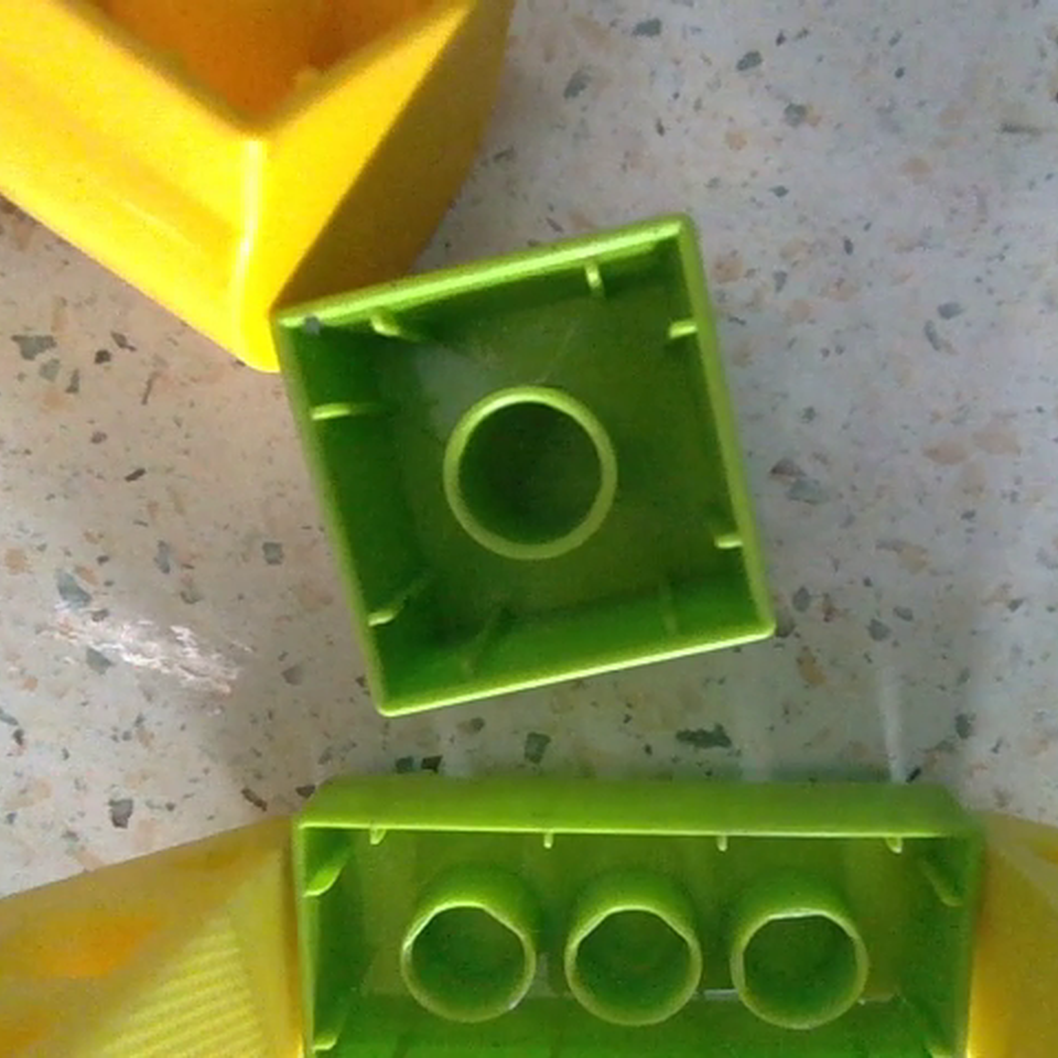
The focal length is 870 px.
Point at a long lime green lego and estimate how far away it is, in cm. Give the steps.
Location: (486, 915)
Edges: (298, 916), (973, 916)
Size in the image = 973 - 298 = 675 px
Actual size ≈ 6.4 cm
Distance from the camera = focal length * actual size / size in the image = 870 * 6.4 / 675 = 8.2 cm
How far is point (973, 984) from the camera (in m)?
0.084
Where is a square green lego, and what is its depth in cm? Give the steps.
Location: (479, 523)
Edges: (480, 263), (572, 676)
Size in the image = sqrt((572 - 480)^2 + (676 - 263)^2) = 423 px
Actual size ≈ 3.1 cm
Distance from the camera = focal length * actual size / size in the image = 870 * 3.1 / 423 = 6.4 cm
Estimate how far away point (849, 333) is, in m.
0.085
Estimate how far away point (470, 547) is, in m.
0.087
